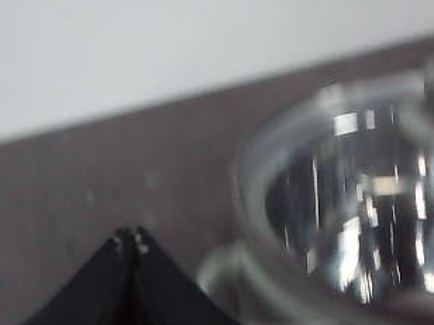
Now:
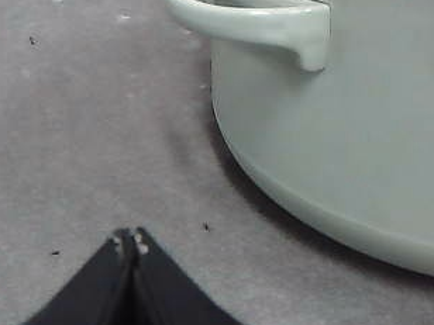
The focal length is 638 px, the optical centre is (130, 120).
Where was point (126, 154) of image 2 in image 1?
out of view
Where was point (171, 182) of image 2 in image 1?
out of view
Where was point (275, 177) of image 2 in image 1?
out of view
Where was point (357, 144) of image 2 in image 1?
out of view
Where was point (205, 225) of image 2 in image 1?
out of view
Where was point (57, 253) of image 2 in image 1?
out of view
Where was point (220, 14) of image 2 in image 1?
out of view
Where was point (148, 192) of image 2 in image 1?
out of view
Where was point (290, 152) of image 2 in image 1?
out of view
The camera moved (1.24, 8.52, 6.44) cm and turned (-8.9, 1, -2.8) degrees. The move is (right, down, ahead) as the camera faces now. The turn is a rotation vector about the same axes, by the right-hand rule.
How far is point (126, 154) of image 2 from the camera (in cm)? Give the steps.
Match in image 1: out of view, so can't triangulate
Estimated depth ≈ 36.4 cm
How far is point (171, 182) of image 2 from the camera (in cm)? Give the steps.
Match in image 1: out of view, so can't triangulate
Estimated depth ≈ 33.8 cm
